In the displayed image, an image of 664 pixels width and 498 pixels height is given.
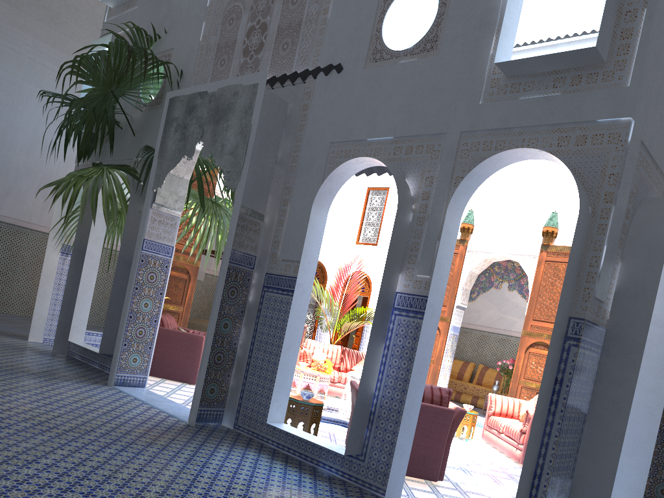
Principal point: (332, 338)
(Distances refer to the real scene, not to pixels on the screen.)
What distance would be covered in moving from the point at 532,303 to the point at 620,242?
487 centimetres

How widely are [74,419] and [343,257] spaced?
6819mm

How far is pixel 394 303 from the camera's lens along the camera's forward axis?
3161mm

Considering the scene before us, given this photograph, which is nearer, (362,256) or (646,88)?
(646,88)

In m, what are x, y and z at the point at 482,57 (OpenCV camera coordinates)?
(0.79, -1.47, 2.97)

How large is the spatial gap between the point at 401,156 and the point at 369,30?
93cm

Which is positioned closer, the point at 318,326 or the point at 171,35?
the point at 171,35

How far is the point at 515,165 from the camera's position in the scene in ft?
25.6

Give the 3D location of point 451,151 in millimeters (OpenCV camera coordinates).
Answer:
(638, -999, 3028)

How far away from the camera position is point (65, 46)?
8480 mm

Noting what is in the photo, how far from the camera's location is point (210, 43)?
4.73 meters

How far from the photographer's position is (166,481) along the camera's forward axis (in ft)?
8.44

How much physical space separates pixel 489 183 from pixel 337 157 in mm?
5061

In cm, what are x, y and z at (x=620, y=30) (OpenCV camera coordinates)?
(128, -137, 253)

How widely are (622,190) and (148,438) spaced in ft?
8.95

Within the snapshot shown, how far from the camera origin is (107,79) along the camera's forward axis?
493 cm

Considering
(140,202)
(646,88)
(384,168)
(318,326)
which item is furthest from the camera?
(318,326)

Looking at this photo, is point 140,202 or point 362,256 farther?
point 362,256

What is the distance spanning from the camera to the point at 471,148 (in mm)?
2956

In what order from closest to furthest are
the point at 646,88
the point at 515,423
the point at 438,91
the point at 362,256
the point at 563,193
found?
1. the point at 646,88
2. the point at 438,91
3. the point at 515,423
4. the point at 563,193
5. the point at 362,256

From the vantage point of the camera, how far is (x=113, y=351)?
513 cm

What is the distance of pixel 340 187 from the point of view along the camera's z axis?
139 inches

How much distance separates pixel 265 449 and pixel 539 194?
18.7 feet
